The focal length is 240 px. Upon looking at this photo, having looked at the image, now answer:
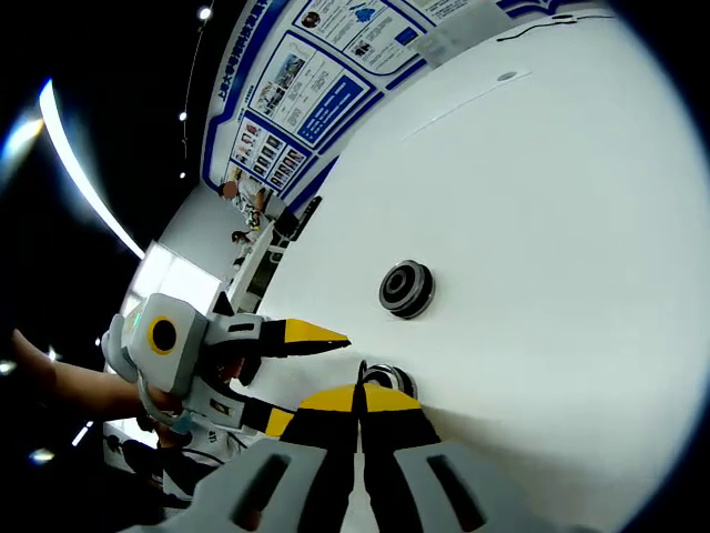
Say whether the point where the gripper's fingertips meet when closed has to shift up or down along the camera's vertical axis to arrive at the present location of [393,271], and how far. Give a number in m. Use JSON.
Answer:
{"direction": "up", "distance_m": 0.064}

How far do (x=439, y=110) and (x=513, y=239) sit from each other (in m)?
0.353

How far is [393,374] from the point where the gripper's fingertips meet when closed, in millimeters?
18

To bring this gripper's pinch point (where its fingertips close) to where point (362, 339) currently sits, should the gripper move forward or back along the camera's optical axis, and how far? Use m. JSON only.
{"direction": "forward", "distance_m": 0.076}

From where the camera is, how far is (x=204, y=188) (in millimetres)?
3911

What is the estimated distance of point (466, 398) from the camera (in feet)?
0.344

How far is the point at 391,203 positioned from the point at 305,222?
40.7 cm

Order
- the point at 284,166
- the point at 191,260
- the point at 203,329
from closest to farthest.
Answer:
the point at 203,329 → the point at 284,166 → the point at 191,260

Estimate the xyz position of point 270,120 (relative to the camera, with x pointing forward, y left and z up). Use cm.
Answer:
(225.4, 108.2, 186.0)

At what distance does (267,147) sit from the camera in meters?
2.697

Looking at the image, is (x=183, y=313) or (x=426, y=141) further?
(x=426, y=141)

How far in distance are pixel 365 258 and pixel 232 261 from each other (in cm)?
464.1

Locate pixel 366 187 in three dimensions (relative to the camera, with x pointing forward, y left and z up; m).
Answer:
(0.405, -0.013, 0.157)

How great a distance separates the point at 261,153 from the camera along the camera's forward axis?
9.312 ft

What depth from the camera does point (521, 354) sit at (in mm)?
93

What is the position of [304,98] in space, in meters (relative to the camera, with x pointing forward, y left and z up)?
(1.903, 0.574, 1.836)

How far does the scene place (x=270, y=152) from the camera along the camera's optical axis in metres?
2.784

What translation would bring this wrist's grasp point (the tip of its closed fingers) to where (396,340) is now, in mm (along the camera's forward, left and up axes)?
(44, -24, 12)

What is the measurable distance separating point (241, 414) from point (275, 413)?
27 mm

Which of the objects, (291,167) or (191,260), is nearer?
(291,167)

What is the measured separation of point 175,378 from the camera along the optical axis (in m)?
0.119

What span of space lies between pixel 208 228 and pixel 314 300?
187.00 inches

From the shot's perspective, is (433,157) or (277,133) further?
(277,133)

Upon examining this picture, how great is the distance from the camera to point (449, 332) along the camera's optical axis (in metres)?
0.137

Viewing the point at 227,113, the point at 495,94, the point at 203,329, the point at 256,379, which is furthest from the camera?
the point at 227,113

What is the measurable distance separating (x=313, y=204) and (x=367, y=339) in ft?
1.808

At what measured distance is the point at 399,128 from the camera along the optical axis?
46.4 cm
